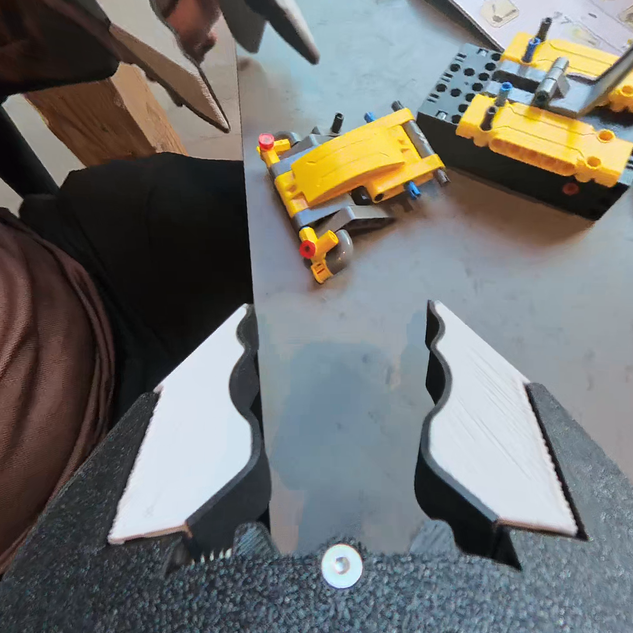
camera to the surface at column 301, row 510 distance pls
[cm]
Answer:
The surface at column 301, row 510 has a depth from the camera of 14 cm.
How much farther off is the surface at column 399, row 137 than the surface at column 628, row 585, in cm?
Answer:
The surface at column 399, row 137 is farther from the camera than the surface at column 628, row 585 by 13 cm.
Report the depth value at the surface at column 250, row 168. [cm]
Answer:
The surface at column 250, row 168 is at a depth of 22 cm.
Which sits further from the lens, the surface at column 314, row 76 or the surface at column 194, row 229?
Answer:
Of the surface at column 194, row 229 and the surface at column 314, row 76, the one sitting further away is the surface at column 194, row 229.
